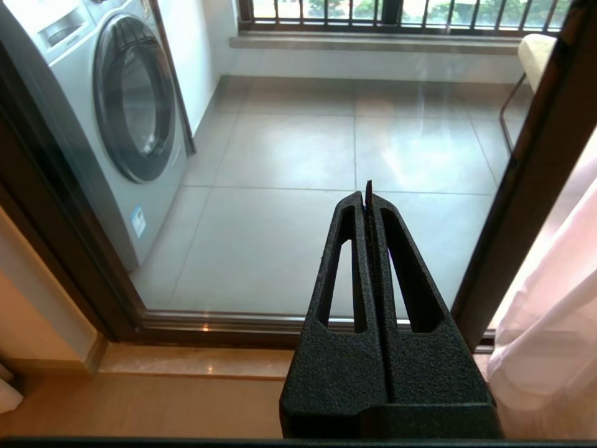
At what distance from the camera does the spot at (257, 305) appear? 44.5 in
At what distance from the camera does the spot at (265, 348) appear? 46.3 in
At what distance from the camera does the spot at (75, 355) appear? 41.8 in
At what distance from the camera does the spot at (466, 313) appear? 39.7 in
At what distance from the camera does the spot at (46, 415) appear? 43.5 in
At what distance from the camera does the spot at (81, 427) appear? 42.0 in
